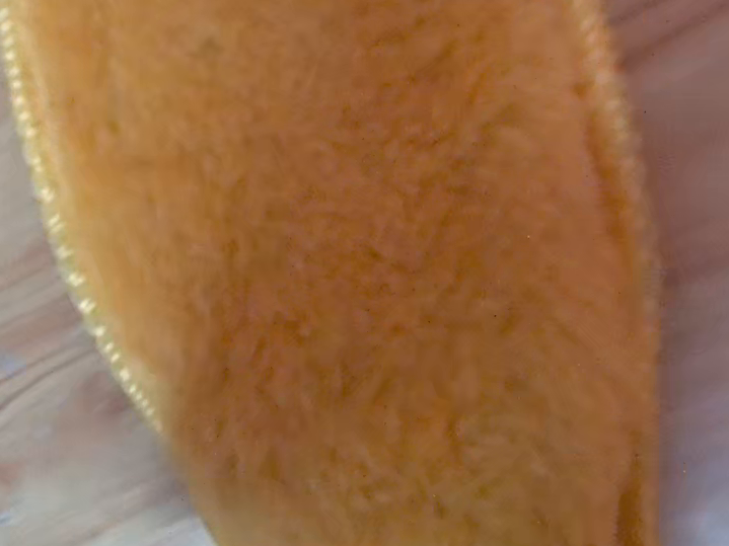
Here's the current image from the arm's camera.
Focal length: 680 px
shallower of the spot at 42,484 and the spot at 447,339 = spot at 447,339
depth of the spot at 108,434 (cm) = 11.2
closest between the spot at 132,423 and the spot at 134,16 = spot at 134,16
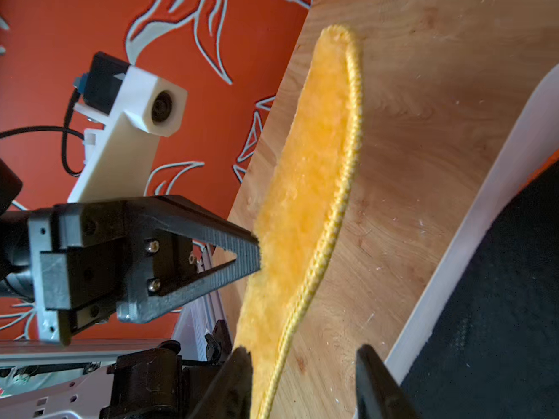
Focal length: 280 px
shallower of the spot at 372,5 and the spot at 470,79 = spot at 470,79
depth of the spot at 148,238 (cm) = 16.5
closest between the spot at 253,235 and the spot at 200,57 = spot at 253,235
